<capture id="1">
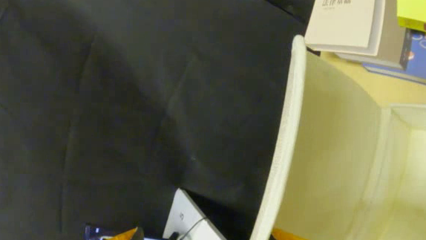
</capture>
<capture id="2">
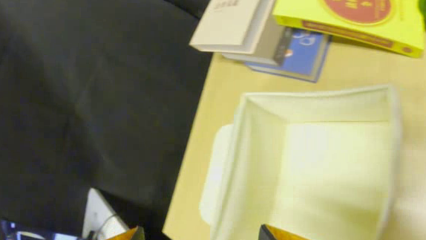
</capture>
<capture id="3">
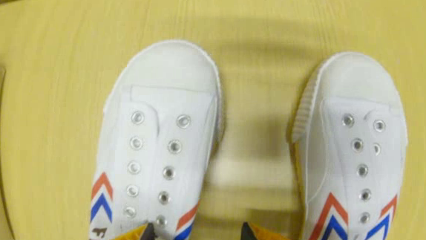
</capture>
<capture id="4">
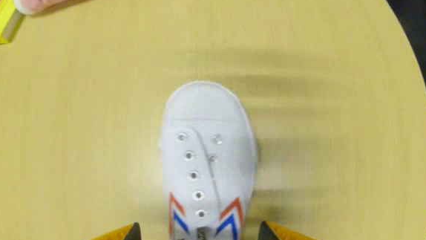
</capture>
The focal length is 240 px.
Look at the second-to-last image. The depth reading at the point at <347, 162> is 134 millimetres.
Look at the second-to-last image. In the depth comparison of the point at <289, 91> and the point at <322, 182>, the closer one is the point at <322, 182>.
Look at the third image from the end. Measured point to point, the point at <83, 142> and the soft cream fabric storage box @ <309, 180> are 755 millimetres apart.
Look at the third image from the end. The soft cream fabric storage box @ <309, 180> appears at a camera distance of 350 millimetres.
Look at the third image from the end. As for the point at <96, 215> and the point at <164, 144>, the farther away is the point at <164, 144>.
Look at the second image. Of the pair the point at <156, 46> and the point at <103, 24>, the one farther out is the point at <156, 46>.
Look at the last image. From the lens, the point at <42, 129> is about 256 millimetres away.
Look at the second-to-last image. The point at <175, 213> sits 142 millimetres from the camera.
